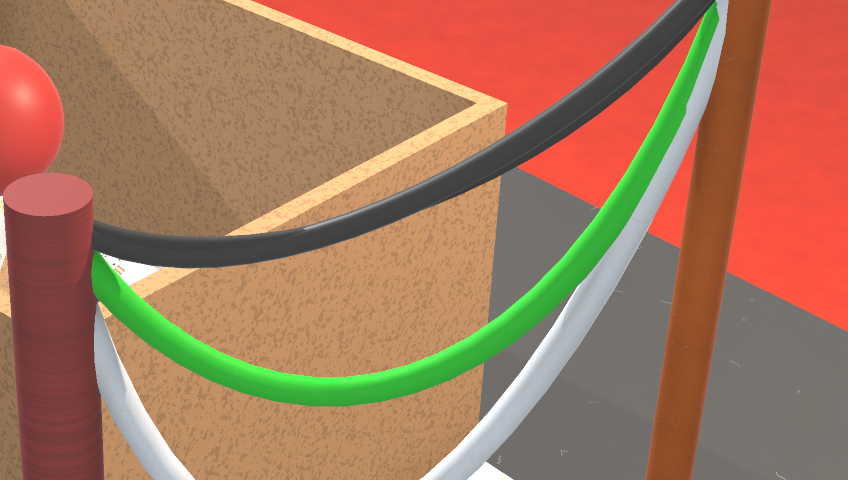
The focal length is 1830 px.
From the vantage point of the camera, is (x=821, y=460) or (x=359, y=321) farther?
(x=821, y=460)

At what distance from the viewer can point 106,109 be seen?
1.124 m

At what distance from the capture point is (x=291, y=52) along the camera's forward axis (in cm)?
100.0

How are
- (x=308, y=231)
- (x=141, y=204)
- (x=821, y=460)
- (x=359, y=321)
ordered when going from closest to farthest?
(x=308, y=231), (x=359, y=321), (x=821, y=460), (x=141, y=204)

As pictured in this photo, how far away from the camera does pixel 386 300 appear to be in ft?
2.975

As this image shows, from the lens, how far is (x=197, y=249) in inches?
22.87

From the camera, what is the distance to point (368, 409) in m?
0.932

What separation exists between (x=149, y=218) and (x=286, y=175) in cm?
13.6

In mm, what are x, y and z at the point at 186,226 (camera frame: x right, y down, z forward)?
(-145, -8, 1117)

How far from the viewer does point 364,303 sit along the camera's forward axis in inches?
35.11

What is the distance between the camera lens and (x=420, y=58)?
132.23 inches

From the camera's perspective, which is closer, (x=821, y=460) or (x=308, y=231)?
(x=308, y=231)

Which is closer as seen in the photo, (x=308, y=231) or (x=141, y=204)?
(x=308, y=231)

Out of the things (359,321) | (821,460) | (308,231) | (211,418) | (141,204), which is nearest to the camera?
(308,231)

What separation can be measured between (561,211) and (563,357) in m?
0.676

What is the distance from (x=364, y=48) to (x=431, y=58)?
7.864 ft

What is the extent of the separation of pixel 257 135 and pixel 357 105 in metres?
0.086

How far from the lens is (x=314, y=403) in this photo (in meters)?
0.613

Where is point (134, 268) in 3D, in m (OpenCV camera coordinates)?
(-0.143, 0.014, 0.901)

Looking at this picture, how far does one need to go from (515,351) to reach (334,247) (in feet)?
0.985

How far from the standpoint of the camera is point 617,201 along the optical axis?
1.912ft

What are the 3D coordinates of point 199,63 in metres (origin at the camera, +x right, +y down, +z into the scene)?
(-0.129, -0.102, 1.053)

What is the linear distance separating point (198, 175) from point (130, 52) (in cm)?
8.3
